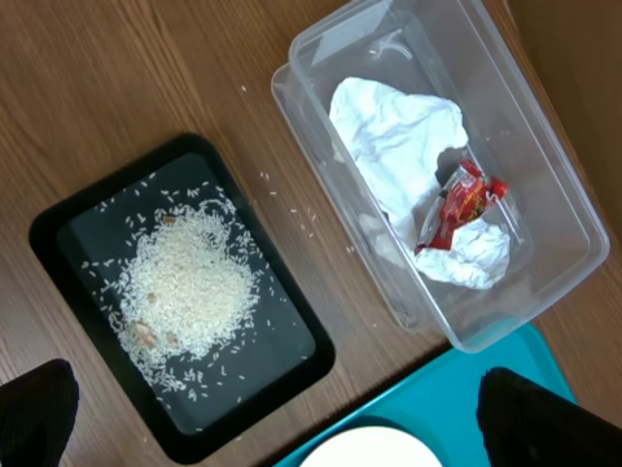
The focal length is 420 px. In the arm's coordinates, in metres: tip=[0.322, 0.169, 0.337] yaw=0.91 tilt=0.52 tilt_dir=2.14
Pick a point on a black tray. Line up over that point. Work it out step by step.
Black tray: pixel (92, 240)
Where the gripper would land: (214, 279)
Gap right in the picture: about -0.119 m
Gap up in the picture: about 0.037 m
Picture right, in the arm's axes = (cos(yaw), sin(yaw)) = (cos(0.91), sin(0.91)) = (0.614, 0.790)
Picture up, in the arm's axes = (-sin(yaw), cos(yaw)) = (-0.790, 0.614)
Move = gap right * picture right + gap up * picture up = -0.119 * (0.614, 0.790) + 0.037 * (-0.790, 0.614) = (-0.102, -0.071) m
New position = tip + move = (0.322, 0.169) + (-0.102, -0.071) = (0.220, 0.098) m
Length of the move = sqrt((-0.102)^2 + (-0.071)^2) = 0.124 m
Lined up already (within 0.02 m)? 0.124 >= 0.02, so no
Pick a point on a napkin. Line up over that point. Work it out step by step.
Napkin: pixel (402, 130)
Where the gripper would land: (214, 279)
Gap right in the picture: about 0.185 m
Gap up in the picture: about 0.154 m
Picture right, in the arm's axes = (cos(yaw), sin(yaw)) = (cos(0.91), sin(0.91)) = (0.614, 0.790)
Picture up, in the arm's axes = (-sin(yaw), cos(yaw)) = (-0.790, 0.614)
Move = gap right * picture right + gap up * picture up = 0.185 * (0.614, 0.790) + 0.154 * (-0.790, 0.614) = (-0.008, 0.241) m
New position = tip + move = (0.322, 0.169) + (-0.008, 0.241) = (0.314, 0.410) m
Length of the move = sqrt((-0.008)^2 + 0.241^2) = 0.241 m
Lined up already (within 0.02 m)? 0.241 >= 0.02, so no
